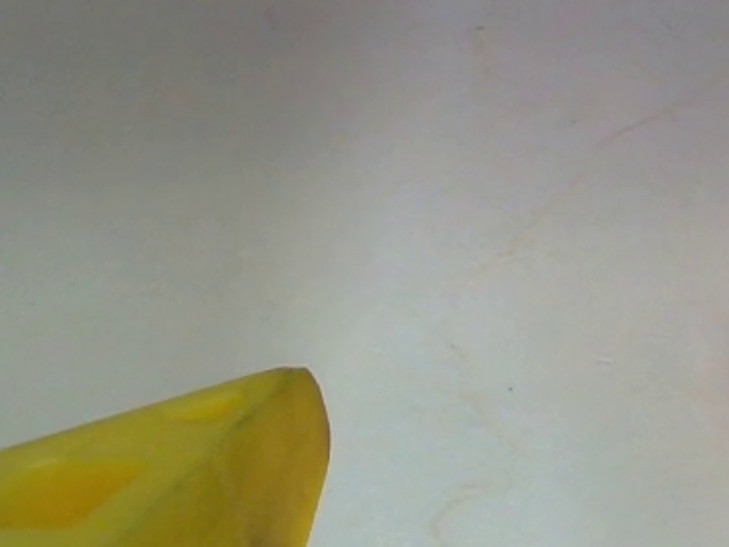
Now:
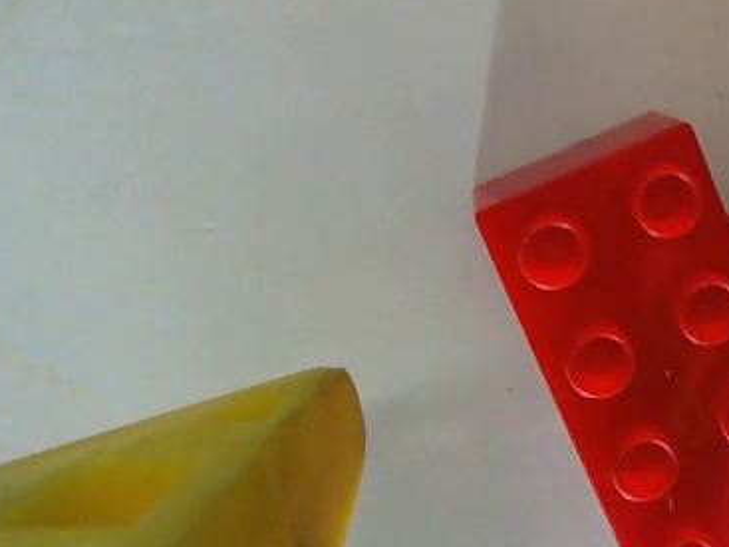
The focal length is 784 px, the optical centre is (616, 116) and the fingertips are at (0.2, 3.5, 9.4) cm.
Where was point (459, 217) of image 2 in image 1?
out of view
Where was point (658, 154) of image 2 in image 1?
out of view
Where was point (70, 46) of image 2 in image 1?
[554, 249]
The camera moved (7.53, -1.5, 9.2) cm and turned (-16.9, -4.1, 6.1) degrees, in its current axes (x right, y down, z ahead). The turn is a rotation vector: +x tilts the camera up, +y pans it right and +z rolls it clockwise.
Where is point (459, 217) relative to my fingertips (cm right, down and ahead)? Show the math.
Same point in image 1: out of view, so can't triangulate
Estimated depth ~ 11.9 cm
Right of the camera = (x - centre x) * depth / focal length = (459 - 616) * 11.9 / 784 = -2.4 cm
Down from the camera = (y - centre y) * depth / focal length = (217 - 116) * 11.9 / 784 = 1.5 cm
From the fingertips = (right, down, depth) - fingertips = (-2.4, 1.5, 11.9) - (0.2, 3.5, 9.4) = (-2.6, -2.0, 2.5) cm
Between the fingers? no
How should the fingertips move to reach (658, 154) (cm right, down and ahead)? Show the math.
Same point in image 1: out of view, so can't triangulate
Estimated depth ~ 10.3 cm
Right of the camera = (x - centre x) * depth / focal length = (658 - 616) * 10.3 / 784 = 0.6 cm
Down from the camera = (y - centre y) * depth / focal length = (154 - 116) * 10.3 / 784 = 0.5 cm
From the fingertips = (right, down, depth) - fingertips = (0.6, 0.5, 10.3) - (0.2, 3.5, 9.4) = (0.4, -3.0, 0.9) cm
Between the fingers? no
